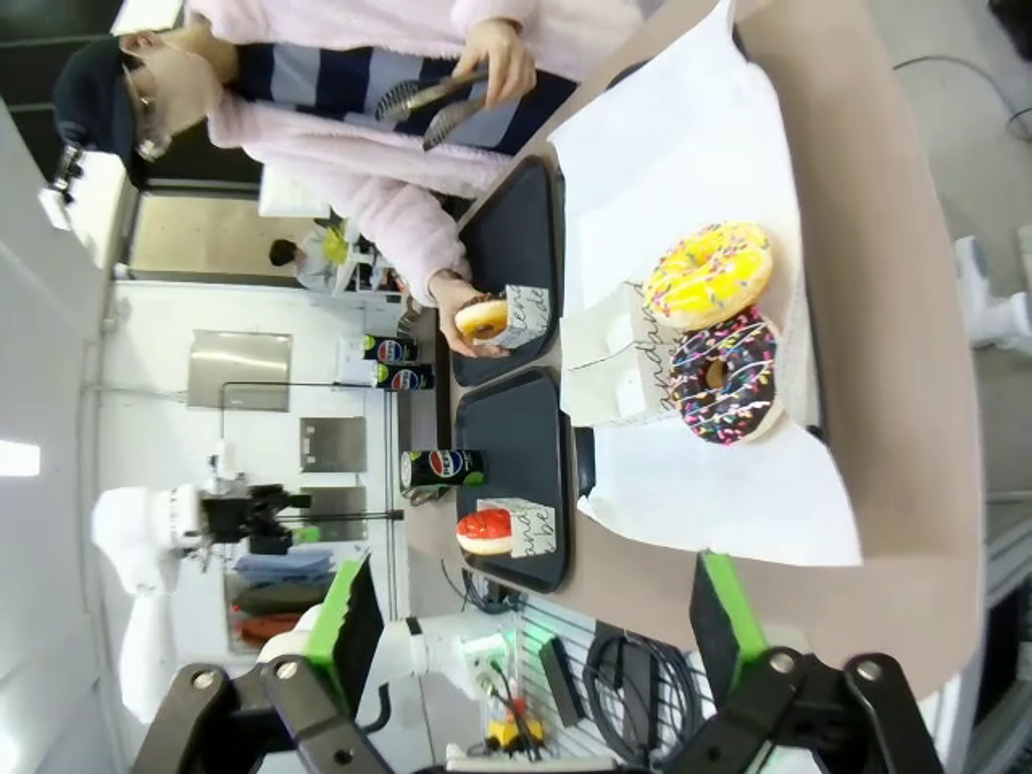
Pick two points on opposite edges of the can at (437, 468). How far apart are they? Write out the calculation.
Actual span ≈ 10.5 cm
Endpoints: (402, 471), (483, 466)
Apparent span = √((483 - 402)² + (471 - 466)²) = 81 px
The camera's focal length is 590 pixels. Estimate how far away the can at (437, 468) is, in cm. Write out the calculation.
Depth = focal length · actual span / apparent span = 590 · 10.5 / 81 = 76.5 cm
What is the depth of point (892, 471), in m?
0.277
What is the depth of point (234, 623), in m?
3.200
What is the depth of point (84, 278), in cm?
306.1
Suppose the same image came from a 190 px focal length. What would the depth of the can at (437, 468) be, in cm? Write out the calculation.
Depth = focal length · actual span / apparent span = 190 · 10.5 / 81 = 24.6 cm
